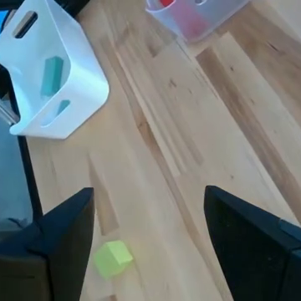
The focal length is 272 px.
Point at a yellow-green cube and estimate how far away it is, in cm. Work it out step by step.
Position in the image: (114, 258)
Opposite edges: (96, 266), (128, 250)
Size in the image = sqrt((128 - 96)^2 + (266 - 250)^2) = 36 px
Actual size ≈ 4.3 cm
Depth = focal length * actual size / size in the image = 272 * 4.3 / 36 = 32.5 cm
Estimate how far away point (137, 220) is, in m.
0.325
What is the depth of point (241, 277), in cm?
7.8
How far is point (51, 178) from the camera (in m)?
0.431
